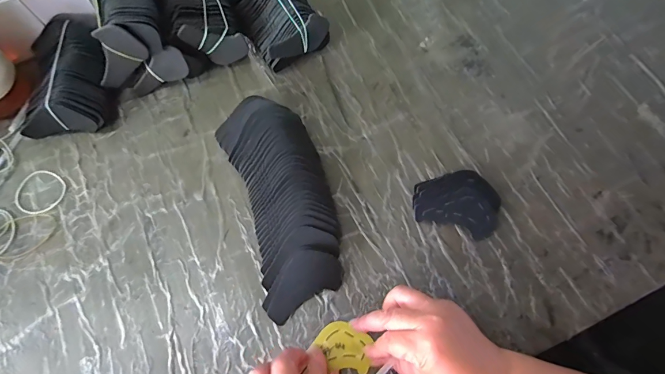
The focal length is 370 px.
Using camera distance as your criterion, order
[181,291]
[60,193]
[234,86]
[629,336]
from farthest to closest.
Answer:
[629,336] → [234,86] → [60,193] → [181,291]

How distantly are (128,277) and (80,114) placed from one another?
19.9cm

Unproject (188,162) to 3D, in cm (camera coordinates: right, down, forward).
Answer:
(-17.5, -3.0, 44.6)

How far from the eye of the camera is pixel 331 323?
1.224 ft

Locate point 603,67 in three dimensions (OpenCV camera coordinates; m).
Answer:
(0.377, -0.166, 0.511)

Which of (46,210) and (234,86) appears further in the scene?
(234,86)

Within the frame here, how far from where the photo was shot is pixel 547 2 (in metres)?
0.558

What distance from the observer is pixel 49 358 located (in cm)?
35.5

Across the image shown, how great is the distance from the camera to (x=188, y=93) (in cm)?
48.9

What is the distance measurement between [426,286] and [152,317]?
0.938 ft

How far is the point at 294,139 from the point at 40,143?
0.318m

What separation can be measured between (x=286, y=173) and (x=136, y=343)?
0.744ft

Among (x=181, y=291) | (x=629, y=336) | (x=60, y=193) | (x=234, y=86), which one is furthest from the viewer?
(x=629, y=336)

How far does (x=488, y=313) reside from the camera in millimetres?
378

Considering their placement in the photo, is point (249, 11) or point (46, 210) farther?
point (249, 11)

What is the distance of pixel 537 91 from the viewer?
0.495 metres

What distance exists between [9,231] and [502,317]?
1.766 feet

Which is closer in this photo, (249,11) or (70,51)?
(70,51)

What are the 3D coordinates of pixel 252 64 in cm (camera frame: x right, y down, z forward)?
(-11.1, -16.9, 50.6)

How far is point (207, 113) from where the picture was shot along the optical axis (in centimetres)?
47.5

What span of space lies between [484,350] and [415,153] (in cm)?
23.1

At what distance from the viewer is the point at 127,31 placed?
15.63 inches

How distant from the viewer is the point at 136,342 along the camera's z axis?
362 millimetres
